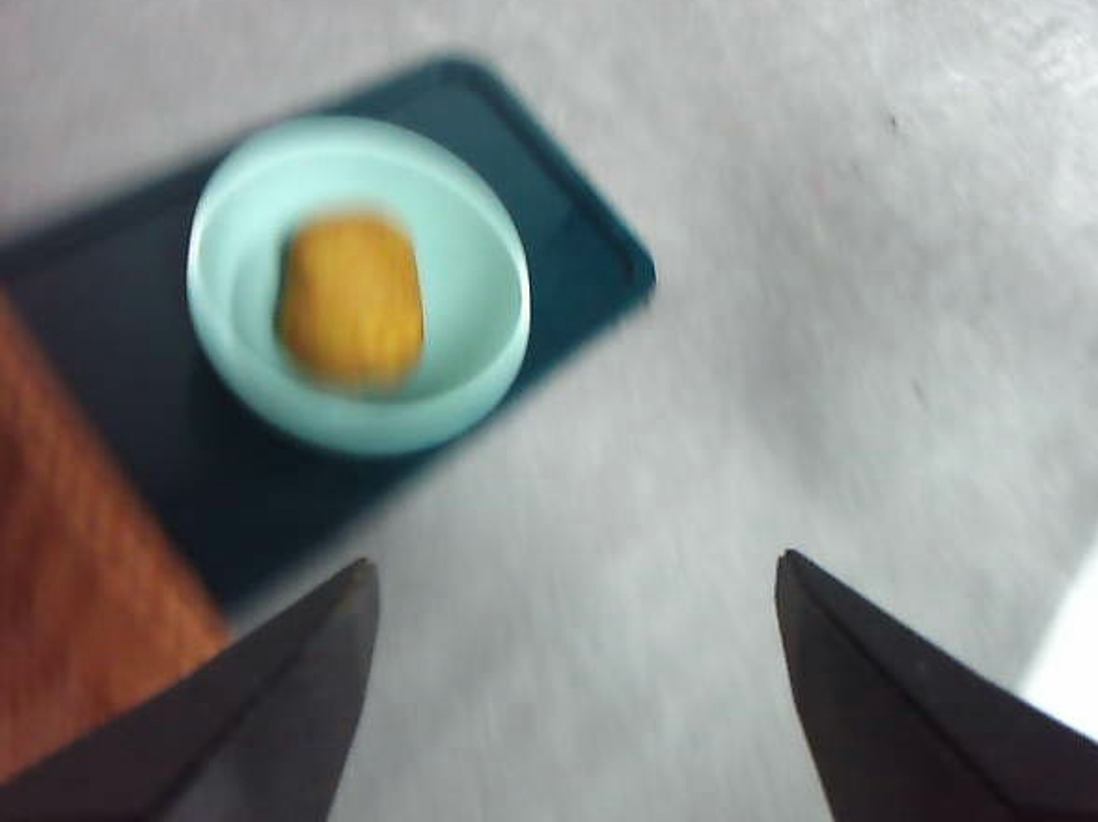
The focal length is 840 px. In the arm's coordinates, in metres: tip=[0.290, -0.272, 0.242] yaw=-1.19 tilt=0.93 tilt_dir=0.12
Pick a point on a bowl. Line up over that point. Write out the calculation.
Bowl: pixel (312, 164)
Where the gripper would land: (387, 754)
Offset right in the image ≈ -0.060 m
Offset up in the image ≈ 0.208 m
Image right, in the arm's axes = (cos(yaw), sin(yaw)) = (cos(-1.19), sin(-1.19)) = (0.372, -0.928)
Image up, in the arm's axes = (-sin(yaw), cos(yaw)) = (0.928, 0.372)
Move = offset right · image right + offset up · image up = -0.060 · (0.372, -0.928) + 0.208 · (0.928, 0.372) = (0.171, 0.133) m
New position = tip + move = (0.290, -0.272) + (0.171, 0.133) = (0.461, -0.139) m
Length of the move = √(0.171² + 0.133²) = 0.217 m
Lined up before moving (within 0.02 m)? 0.217 ≥ 0.02, so no
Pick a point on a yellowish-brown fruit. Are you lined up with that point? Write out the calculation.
Yellowish-brown fruit: pixel (349, 323)
Where the gripper would land: (387, 754)
Offset right in the image ≈ -0.037 m
Offset up in the image ≈ 0.143 m
Image right, in the arm's axes = (cos(yaw), sin(yaw)) = (cos(-1.19), sin(-1.19)) = (0.372, -0.928)
Image up, in the arm's axes = (-sin(yaw), cos(yaw)) = (0.928, 0.372)
Move = offset right · image right + offset up · image up = -0.037 · (0.372, -0.928) + 0.143 · (0.928, 0.372) = (0.119, 0.088) m
New position = tip + move = (0.290, -0.272) + (0.119, 0.088) = (0.409, -0.184) m
Length of the move = √(0.119² + 0.088²) = 0.148 m
Lined up (within 0.02 m)? 0.148 ≥ 0.02, so no
